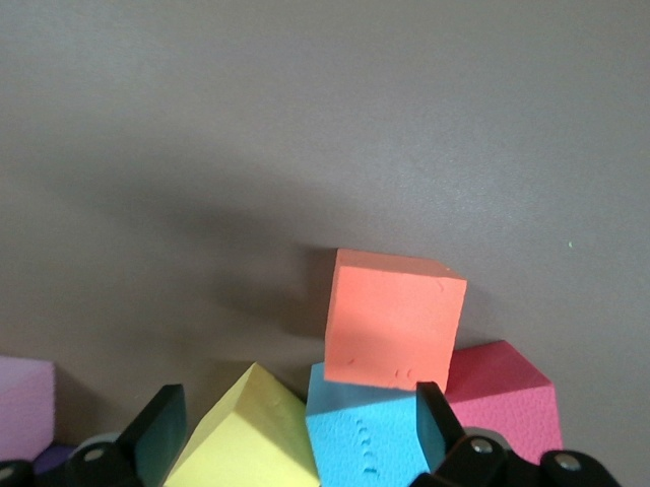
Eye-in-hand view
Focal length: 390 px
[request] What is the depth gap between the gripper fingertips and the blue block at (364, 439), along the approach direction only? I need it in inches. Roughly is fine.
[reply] approximately 1in
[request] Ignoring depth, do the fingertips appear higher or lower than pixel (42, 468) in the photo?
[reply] higher
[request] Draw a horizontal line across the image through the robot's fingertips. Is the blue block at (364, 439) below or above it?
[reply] below
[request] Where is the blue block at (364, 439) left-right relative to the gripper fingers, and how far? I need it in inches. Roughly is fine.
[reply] right 1in
